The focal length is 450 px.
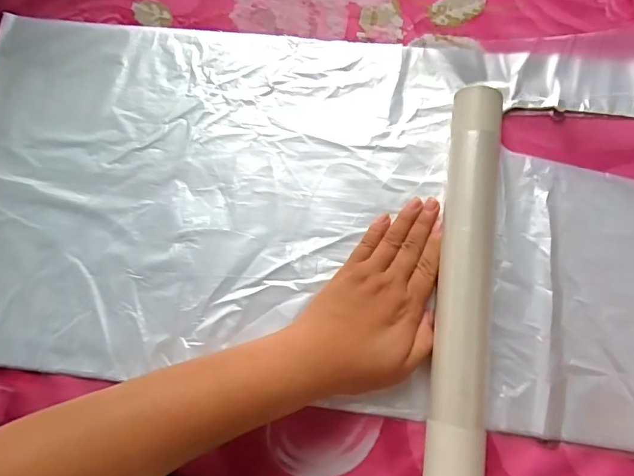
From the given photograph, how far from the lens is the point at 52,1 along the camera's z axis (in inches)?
17.05

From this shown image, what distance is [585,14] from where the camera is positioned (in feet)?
1.233

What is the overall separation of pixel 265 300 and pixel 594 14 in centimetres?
37.8

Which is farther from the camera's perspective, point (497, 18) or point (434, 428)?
point (497, 18)

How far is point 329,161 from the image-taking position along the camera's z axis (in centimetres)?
37.6

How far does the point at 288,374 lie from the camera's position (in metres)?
0.286

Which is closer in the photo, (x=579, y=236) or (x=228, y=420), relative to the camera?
(x=228, y=420)

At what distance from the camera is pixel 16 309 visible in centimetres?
37.4

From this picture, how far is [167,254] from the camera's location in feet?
1.227

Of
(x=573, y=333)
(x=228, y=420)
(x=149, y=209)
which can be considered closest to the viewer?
(x=228, y=420)

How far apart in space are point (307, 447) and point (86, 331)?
0.631 feet

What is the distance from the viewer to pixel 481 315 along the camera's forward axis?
1.015ft

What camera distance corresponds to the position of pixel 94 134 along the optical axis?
0.403 meters

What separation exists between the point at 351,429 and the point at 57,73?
15.51 inches

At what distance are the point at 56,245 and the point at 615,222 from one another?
1.480 ft

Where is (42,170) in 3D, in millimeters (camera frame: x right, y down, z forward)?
(-231, -58, 399)

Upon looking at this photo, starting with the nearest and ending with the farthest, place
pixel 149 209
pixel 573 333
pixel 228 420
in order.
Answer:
1. pixel 228 420
2. pixel 573 333
3. pixel 149 209

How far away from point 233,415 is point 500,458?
18.8 centimetres

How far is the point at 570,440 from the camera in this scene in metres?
0.312

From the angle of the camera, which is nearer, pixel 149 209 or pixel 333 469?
pixel 333 469

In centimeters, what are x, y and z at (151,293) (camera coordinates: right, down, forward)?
(-12.9, 4.4, 37.0)

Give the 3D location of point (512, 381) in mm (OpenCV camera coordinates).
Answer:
(143, 104, 323)

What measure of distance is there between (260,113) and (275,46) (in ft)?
0.217
